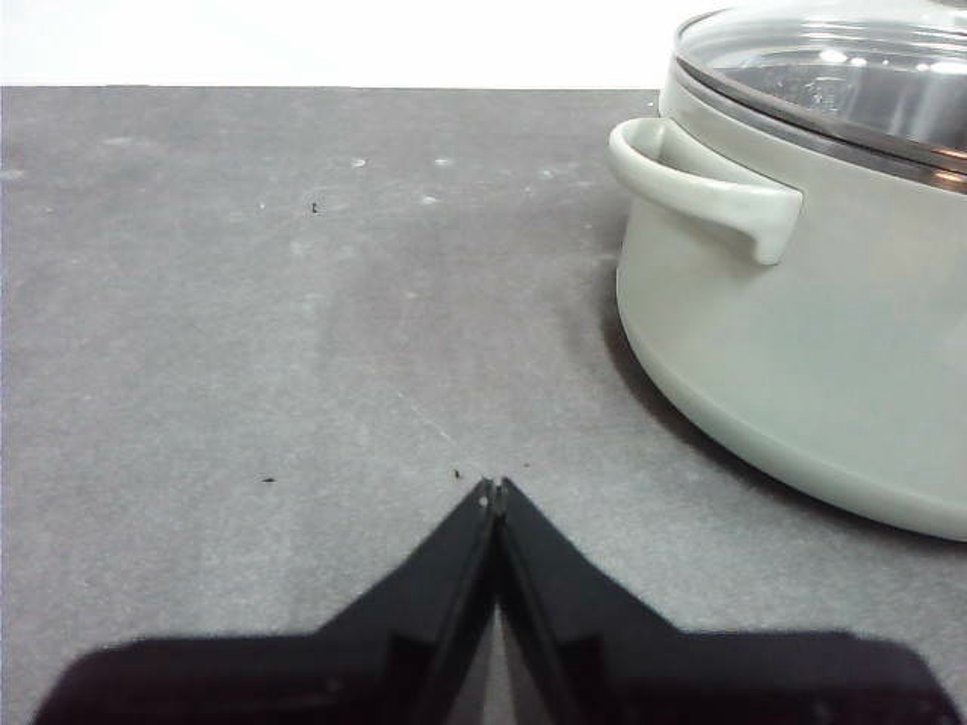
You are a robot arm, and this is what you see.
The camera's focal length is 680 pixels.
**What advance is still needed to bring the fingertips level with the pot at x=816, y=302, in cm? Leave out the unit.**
8.9

